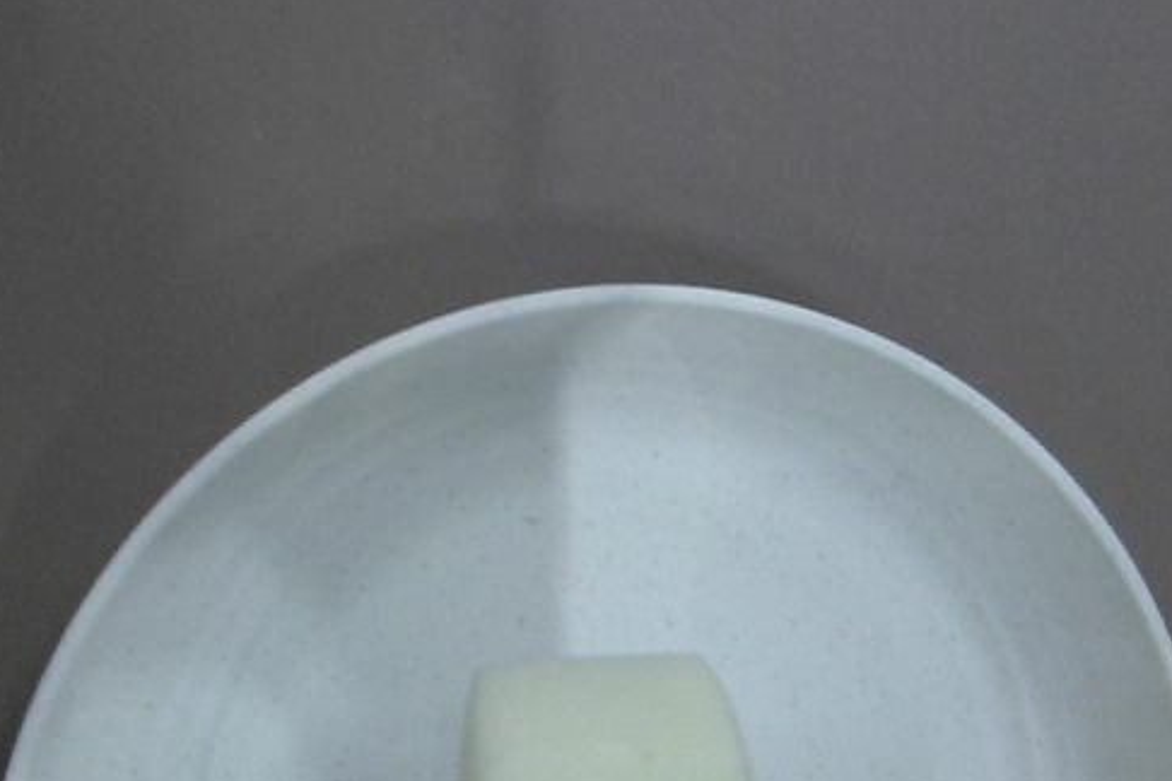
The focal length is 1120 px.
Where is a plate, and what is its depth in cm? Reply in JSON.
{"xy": [734, 480], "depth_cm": 21.2}
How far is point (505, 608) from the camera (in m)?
0.206
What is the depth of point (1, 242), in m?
0.199
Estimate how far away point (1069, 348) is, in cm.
22.6
